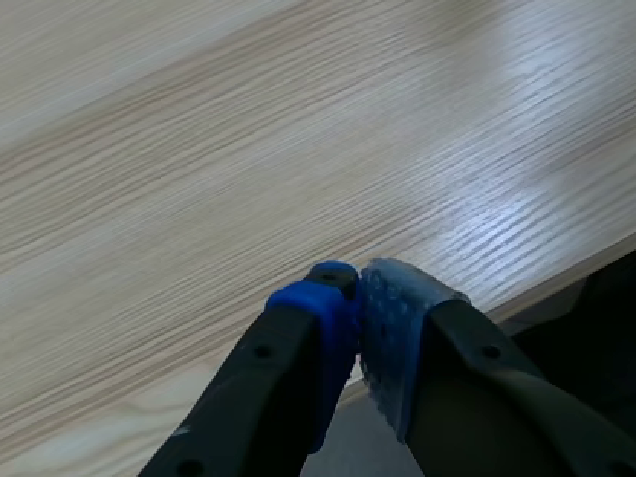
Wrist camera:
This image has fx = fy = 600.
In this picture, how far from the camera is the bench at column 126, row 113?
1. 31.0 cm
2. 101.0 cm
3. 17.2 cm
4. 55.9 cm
1
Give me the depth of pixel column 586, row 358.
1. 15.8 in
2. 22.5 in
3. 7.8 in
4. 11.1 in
1
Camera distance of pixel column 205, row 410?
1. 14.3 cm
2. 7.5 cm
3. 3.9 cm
2
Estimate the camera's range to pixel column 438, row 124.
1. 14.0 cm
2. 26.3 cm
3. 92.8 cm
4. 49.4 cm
2
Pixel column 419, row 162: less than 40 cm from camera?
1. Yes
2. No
1
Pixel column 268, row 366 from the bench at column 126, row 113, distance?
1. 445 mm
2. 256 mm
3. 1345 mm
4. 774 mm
2
